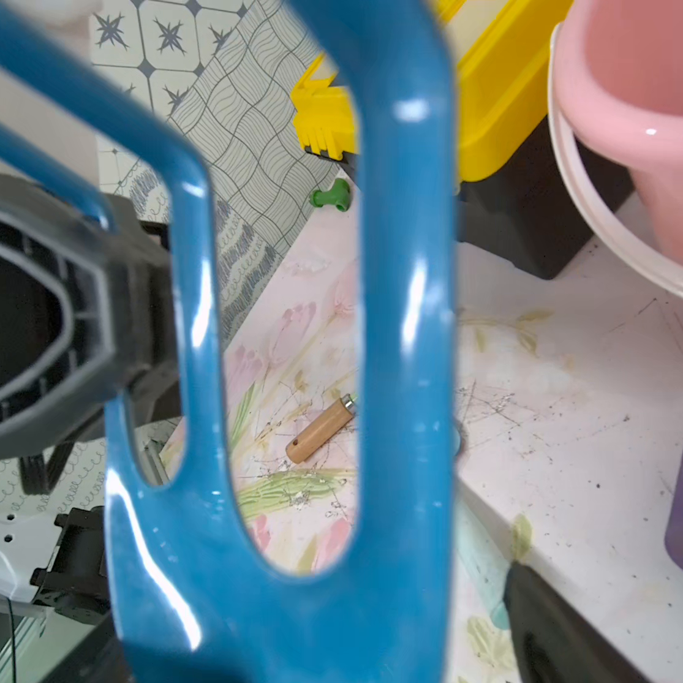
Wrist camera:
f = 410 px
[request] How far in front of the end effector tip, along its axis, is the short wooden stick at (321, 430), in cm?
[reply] 28.2 cm
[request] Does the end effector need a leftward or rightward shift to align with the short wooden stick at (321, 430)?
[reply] Left
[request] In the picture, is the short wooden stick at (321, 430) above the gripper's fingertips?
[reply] Yes
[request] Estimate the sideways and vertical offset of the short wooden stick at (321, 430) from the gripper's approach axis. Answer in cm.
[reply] Left 1.6 cm / down 15.9 cm
